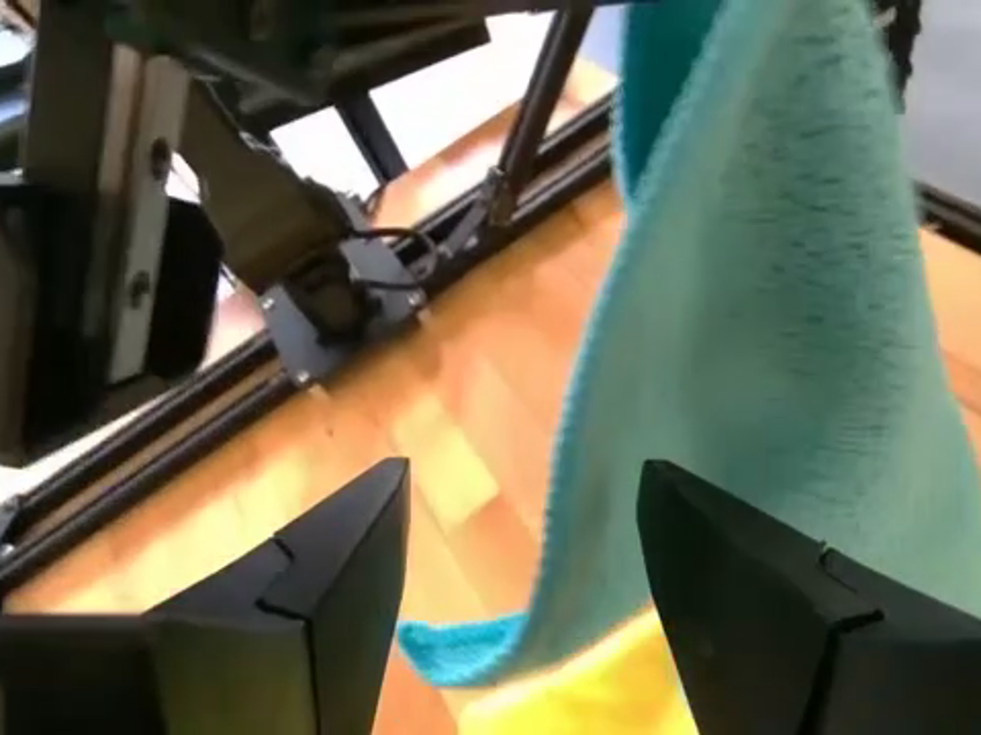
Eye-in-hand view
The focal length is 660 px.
The yellow towel at x=612, y=695 lies roughly 10.9 in from the fingertips.
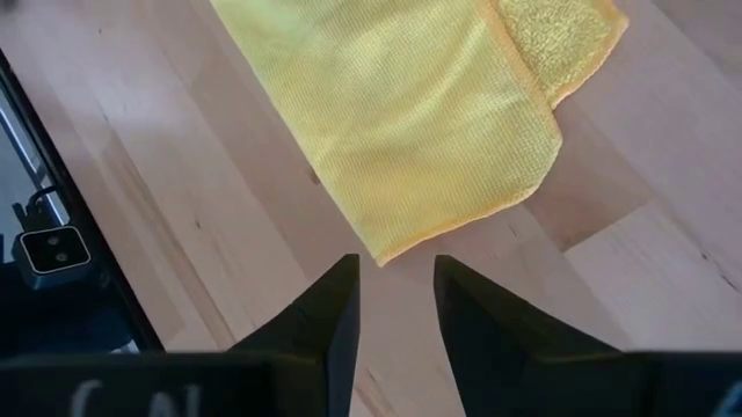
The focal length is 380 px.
The yellow towel at x=415, y=86 lies roughly 5.0 in from the fingertips.
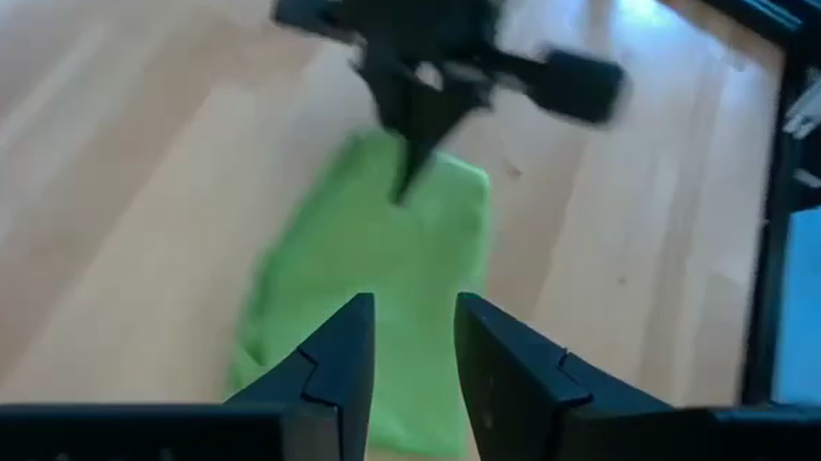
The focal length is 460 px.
The cloth at x=361, y=243 lies roughly 8.3 in from the fingertips.
